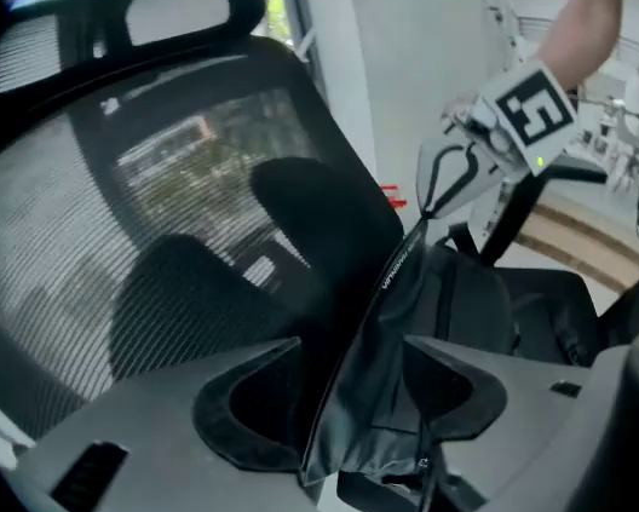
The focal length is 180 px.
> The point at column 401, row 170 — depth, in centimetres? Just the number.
61.6
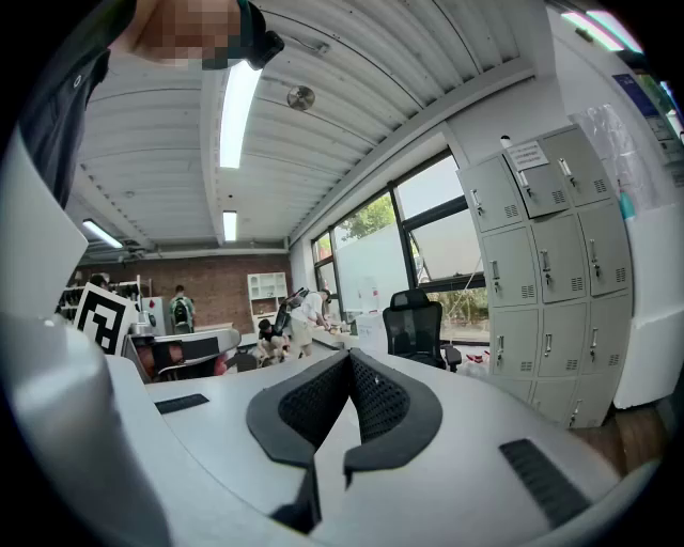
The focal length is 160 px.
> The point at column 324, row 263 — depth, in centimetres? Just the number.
357.1
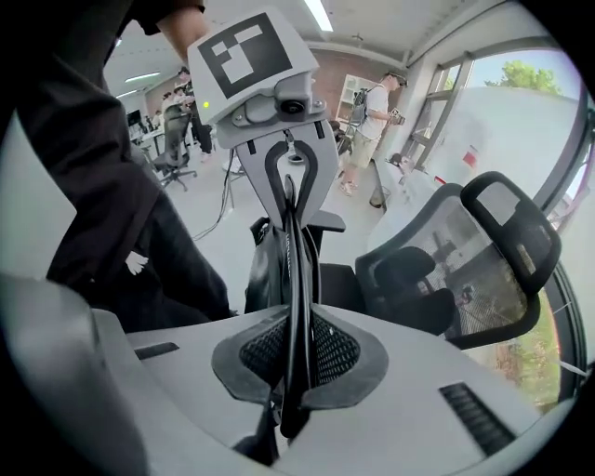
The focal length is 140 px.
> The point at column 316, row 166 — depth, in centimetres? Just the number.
12.5
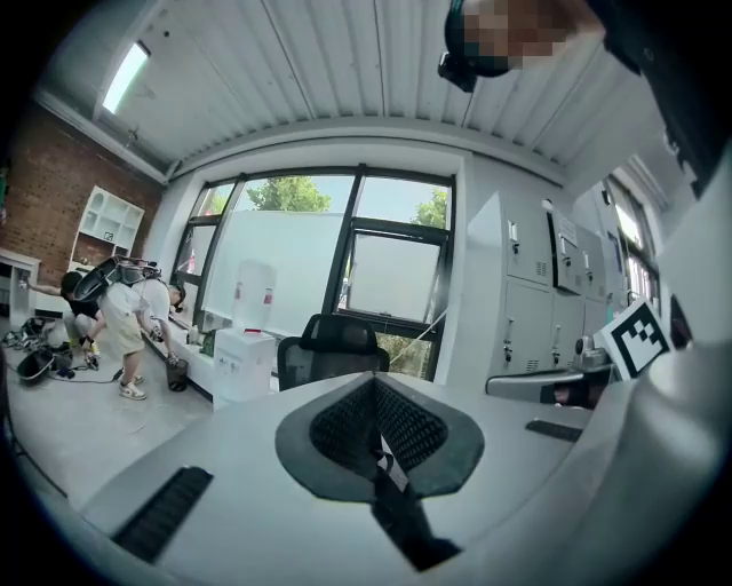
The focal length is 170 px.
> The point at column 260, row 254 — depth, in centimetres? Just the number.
154.5
